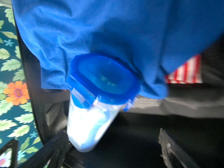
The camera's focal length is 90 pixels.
What's the distance to the red-and-white striped cloth near 183,72 from the camera position? Tell me briefly.
Answer:
Around 10.9 centimetres.
The red-and-white striped cloth near 183,72 — how much sideways and how much up or down to line up? Reply in plain English.
Answer:
8.4 centimetres right and 4.7 centimetres up in the gripper's own frame.
